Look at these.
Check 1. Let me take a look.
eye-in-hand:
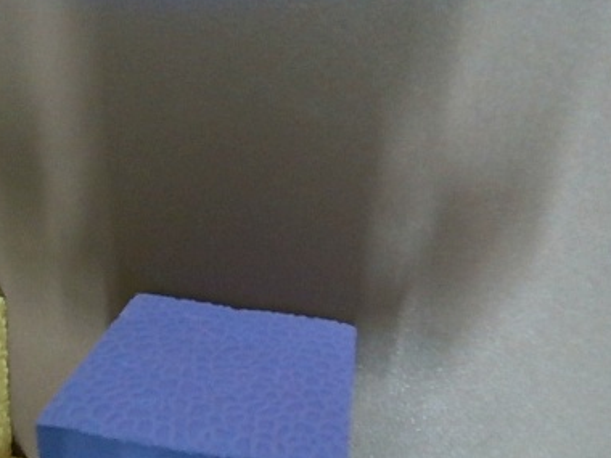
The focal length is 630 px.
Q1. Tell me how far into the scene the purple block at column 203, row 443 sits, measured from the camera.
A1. 0.112 m

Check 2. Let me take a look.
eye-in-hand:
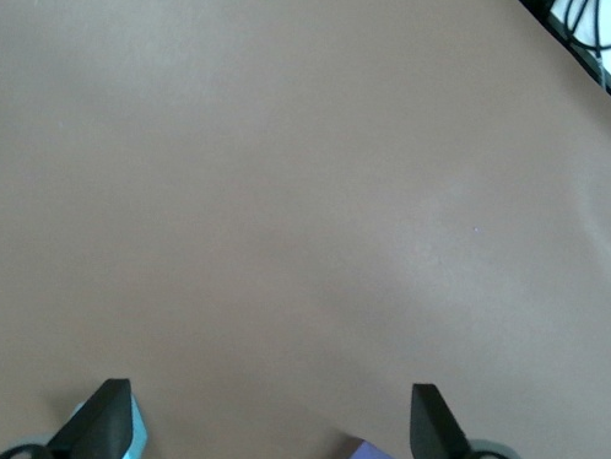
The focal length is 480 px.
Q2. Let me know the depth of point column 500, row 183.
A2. 0.540 m

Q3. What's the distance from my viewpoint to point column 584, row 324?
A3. 0.582 m

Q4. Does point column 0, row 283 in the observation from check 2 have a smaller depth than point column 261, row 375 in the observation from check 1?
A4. no

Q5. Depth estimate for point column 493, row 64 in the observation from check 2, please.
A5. 0.516 m

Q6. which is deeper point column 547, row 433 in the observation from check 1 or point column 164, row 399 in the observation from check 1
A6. point column 547, row 433 in the observation from check 1

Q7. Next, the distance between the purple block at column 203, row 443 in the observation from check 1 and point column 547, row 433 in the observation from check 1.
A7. 0.098 m

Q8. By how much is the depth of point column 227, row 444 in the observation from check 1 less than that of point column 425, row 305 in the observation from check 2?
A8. 0.445 m

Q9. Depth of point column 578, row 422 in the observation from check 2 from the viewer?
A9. 0.606 m

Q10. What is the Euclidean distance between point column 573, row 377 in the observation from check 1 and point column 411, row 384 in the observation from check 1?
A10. 0.039 m

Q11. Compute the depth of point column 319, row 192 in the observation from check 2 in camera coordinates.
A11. 0.522 m

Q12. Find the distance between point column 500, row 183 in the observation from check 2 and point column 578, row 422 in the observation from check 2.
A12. 0.331 m

